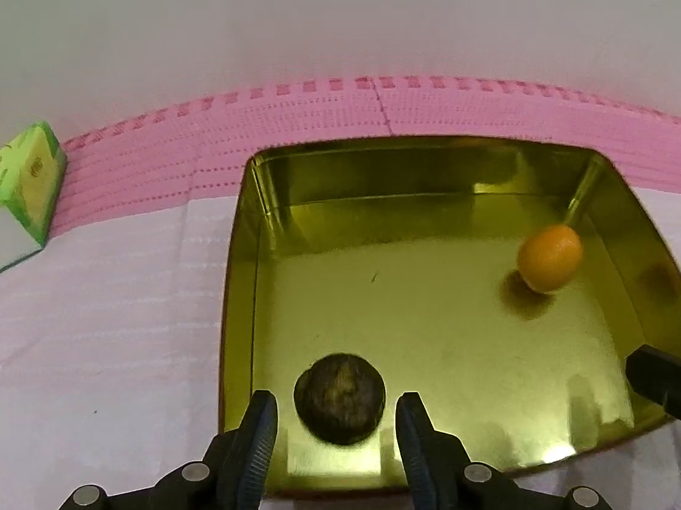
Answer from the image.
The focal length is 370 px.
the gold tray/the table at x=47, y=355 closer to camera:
The gold tray
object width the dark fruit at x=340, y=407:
3.9 cm
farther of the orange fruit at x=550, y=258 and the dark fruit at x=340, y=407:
The orange fruit
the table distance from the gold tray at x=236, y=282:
15.4 cm
